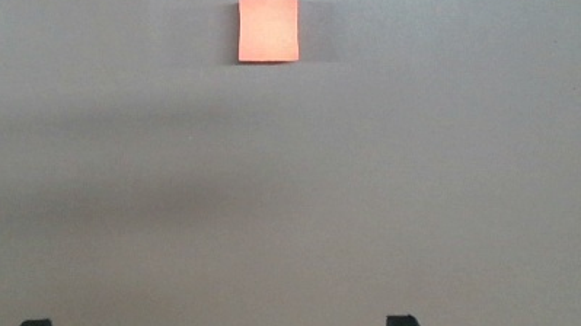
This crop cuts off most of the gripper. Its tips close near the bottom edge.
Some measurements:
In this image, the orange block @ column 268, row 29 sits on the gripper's right.
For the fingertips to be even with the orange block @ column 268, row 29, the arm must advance seventeen inches.
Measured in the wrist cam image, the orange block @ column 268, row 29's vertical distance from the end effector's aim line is four inches up.
